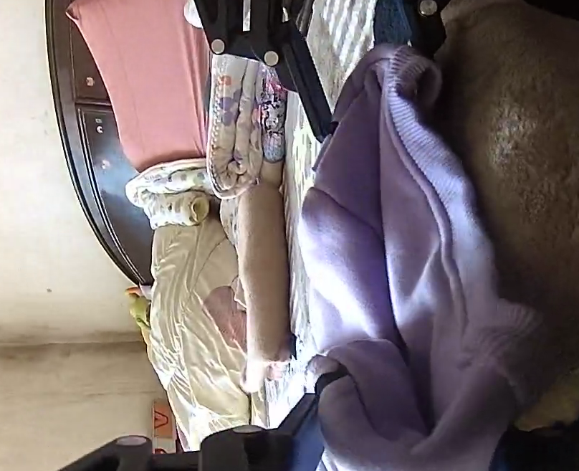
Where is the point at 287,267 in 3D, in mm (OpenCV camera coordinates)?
(-3, 41, 706)

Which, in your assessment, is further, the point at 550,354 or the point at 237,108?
the point at 237,108

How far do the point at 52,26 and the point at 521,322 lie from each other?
4.670 ft

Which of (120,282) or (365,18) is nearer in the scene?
(365,18)

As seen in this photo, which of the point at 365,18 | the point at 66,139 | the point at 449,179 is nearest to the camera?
the point at 449,179

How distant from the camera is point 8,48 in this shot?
4.212 feet

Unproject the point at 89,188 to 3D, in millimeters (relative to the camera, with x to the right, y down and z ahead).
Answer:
(-643, -156, 1626)

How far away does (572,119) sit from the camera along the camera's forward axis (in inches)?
6.07

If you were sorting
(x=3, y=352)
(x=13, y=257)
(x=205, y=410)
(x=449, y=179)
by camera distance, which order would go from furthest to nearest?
(x=3, y=352) → (x=13, y=257) → (x=205, y=410) → (x=449, y=179)

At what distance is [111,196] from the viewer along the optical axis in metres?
1.634

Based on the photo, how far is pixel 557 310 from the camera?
0.438 feet

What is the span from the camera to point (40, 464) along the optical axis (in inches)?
73.50

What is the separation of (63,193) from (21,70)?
467mm

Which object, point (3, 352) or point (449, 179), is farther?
point (3, 352)

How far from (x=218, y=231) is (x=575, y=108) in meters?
1.205

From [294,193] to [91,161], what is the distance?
1.113 metres

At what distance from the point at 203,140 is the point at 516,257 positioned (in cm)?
119.6

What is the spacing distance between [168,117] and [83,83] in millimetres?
312

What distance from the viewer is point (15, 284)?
1.946 metres

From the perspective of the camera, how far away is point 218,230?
1.329m

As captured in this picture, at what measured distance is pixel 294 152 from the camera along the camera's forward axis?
60.6 centimetres

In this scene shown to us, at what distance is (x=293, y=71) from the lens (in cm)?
25.6

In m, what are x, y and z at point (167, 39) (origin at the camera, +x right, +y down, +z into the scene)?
(-0.288, -0.439, 1.133)
